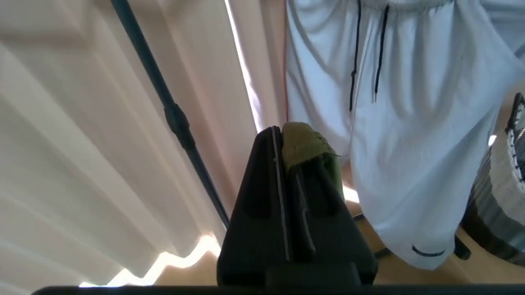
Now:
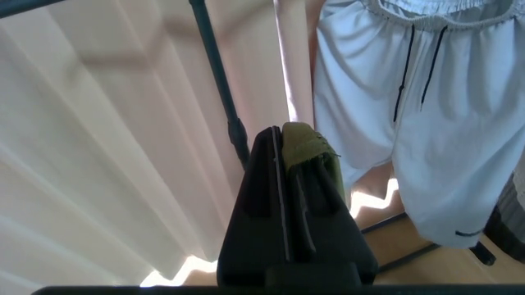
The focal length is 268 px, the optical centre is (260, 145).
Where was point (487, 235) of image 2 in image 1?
[464, 229]
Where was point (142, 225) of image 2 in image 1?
[104, 220]
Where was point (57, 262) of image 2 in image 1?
[14, 259]
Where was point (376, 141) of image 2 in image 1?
[339, 131]
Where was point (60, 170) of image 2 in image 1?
out of view
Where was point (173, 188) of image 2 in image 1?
[130, 182]
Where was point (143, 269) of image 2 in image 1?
[111, 267]
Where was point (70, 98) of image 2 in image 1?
out of view
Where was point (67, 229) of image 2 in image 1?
[19, 224]
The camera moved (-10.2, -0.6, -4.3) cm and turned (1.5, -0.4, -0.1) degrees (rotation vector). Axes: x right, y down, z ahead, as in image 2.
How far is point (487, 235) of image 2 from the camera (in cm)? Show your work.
Same point in image 1: (464, 229)
Lens distortion: small
With the camera's turn undone = (464, 229) rotated by (-1.5, 0.4, 0.1) degrees = (469, 238)
Shift in x = 469 − 487 = -18 px
Pixels from centre = 469 − 260 = 209 px
Depth = (focal length × move right − pixels from centre × move ahead) ÷ shift = (268 × (-10.2) − 209 × (-4.3)) ÷ (-18) = (-2733.6 − (-898.7)) ÷ (-18) = -1834.9 ÷ (-18) = 101.9 cm
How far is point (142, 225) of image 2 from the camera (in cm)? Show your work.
Same point in image 1: (104, 220)
Lens distortion: small
With the camera's turn undone = (104, 220) rotated by (-1.5, 0.4, 0.1) degrees = (105, 227)
Shift in x = 105 − 142 = -37 px
Pixels from centre = 105 − 260 = -155 px
Depth = (focal length × move right − pixels from centre × move ahead) ÷ shift = (268 × (-10.2) − (-155) × (-4.3)) ÷ (-37) = (-2733.6 − 666.5) ÷ (-37) = -3400.1 ÷ (-37) = 91.9 cm
